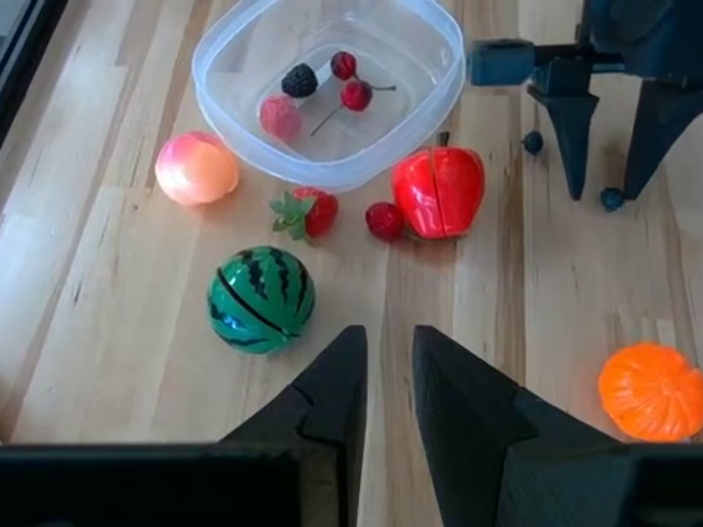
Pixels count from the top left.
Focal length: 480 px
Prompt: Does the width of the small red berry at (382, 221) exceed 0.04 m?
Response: No.

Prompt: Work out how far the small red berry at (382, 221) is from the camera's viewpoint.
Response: Looks like 0.307 m.

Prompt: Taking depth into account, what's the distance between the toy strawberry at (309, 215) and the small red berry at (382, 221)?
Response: Approximately 0.047 m.

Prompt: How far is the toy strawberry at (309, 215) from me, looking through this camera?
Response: It's about 0.306 m away.

